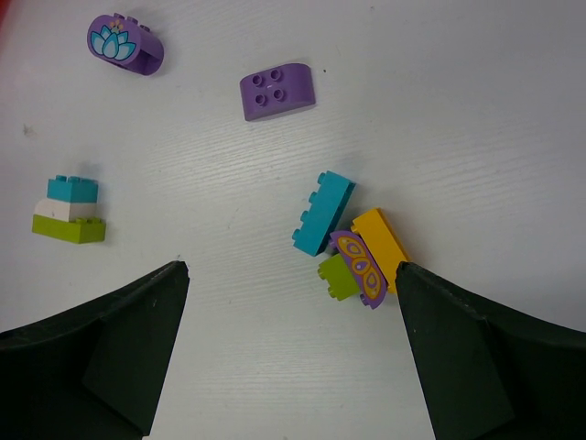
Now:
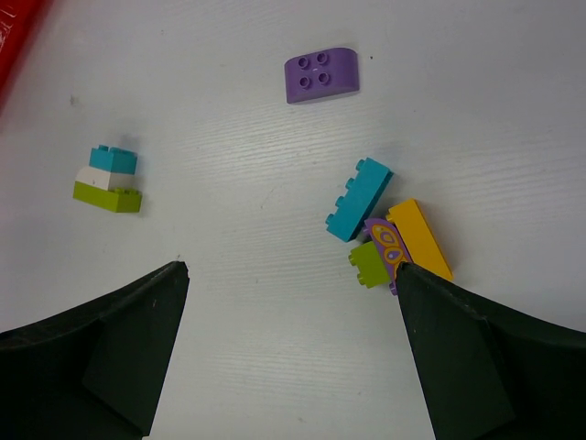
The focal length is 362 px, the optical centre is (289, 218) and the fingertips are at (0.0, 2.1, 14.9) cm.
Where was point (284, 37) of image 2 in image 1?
[237, 55]
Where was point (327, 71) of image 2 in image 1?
[281, 87]
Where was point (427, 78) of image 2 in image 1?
[380, 88]
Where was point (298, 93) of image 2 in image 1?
[254, 111]
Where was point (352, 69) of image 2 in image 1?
[307, 83]
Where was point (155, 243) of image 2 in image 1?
[123, 271]
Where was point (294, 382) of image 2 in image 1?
[276, 401]
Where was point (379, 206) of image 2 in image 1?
[344, 218]
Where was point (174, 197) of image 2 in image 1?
[139, 223]
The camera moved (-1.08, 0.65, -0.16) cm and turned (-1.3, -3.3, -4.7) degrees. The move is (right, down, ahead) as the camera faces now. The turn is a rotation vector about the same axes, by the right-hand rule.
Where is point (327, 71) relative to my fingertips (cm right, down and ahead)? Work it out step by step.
In image 1: (281, 87)
Lens distortion: small
Without the rotation = (281, 87) rotated by (1.3, 3.3, 4.7) degrees = (313, 78)
Parallax in x = 313 − 327 = -14 px
Pixels from centre = 313 − 289 = 24 px
Depth = (focal length × move right − pixels from centre × move ahead) ÷ parallax = (362 × (-1.08) − 24 × (-0.16)) ÷ (-14) = (-390.96 − (-3.84)) ÷ (-14) = -387.12 ÷ (-14) = 27.7 cm
Right of the camera = (x − centre x) × depth ÷ focal length = (327 − 289) × 27.7 ÷ 362 = 2.9 cm
Down from the camera = (y − centre y) × depth ÷ focal length = (71 − 218) × 27.7 ÷ 362 = -11.2 cm
Offset = (right, down, depth) − fingertips = (2.9, -11.2, 27.7) − (0.0, 2.1, 14.9) = (2.9, -13.3, 12.8) cm
Between the fingers? no
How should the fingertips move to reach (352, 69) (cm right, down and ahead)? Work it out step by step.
In image 1: (307, 83)
Lens distortion: small, but the parallax is too slight for a reliable depth
Depth ≈ 28.8 cm
Right of the camera ≈ 5.1 cm
Down from the camera ≈ -12.0 cm
Offset = (right, down, depth) − fingertips = (5.1, -12.0, 28.8) − (0.0, 2.1, 14.9) = (5.1, -14.1, 13.9) cm
Between the fingers? no
